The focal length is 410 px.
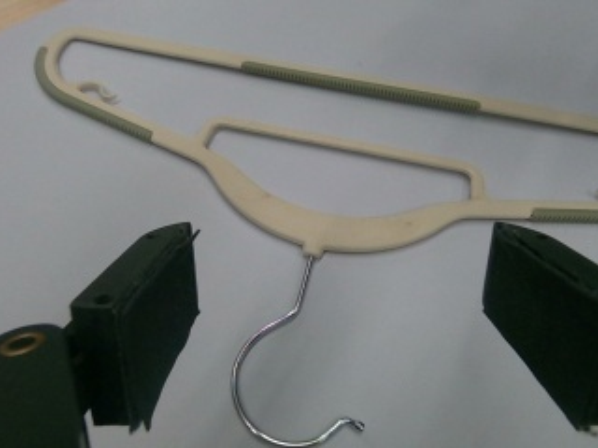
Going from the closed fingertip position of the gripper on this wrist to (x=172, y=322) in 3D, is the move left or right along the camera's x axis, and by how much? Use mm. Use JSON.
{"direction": "left", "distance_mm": 35}

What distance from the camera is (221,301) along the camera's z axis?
6.79 inches

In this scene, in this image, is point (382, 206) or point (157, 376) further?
point (382, 206)

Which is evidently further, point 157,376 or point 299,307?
point 299,307

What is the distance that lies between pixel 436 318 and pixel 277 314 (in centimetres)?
6.7

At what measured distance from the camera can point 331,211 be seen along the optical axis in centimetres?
20.1

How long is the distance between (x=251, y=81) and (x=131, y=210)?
0.114 metres

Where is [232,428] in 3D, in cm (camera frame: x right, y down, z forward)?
(-2.4, 7.3, 14.5)

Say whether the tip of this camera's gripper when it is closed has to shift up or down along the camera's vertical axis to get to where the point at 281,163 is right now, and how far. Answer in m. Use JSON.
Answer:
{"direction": "up", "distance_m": 0.040}

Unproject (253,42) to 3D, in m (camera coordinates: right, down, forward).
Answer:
(-0.032, -0.127, 0.282)

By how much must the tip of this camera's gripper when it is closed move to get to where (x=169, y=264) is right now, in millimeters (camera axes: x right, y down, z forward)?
(-36, 1, -32)

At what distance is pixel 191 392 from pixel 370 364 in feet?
0.228

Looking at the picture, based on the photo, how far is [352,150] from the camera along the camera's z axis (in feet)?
0.736

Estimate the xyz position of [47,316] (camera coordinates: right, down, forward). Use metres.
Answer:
(-0.104, 0.038, 0.166)

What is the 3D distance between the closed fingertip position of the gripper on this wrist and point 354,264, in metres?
0.074

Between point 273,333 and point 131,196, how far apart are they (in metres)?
0.101

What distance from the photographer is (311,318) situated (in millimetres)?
169

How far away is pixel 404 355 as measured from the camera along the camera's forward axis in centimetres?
16.2

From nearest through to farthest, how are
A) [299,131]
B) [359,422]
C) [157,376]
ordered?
[157,376] → [359,422] → [299,131]

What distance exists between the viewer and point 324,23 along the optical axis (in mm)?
299

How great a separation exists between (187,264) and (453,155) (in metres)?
0.182

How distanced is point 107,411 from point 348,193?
0.159m

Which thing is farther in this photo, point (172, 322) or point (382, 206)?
point (382, 206)

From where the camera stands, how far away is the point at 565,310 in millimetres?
76

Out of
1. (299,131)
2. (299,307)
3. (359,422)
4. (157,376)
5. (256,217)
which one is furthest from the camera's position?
(299,131)

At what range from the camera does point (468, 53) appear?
28.3 cm

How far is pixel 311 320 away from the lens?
0.169m
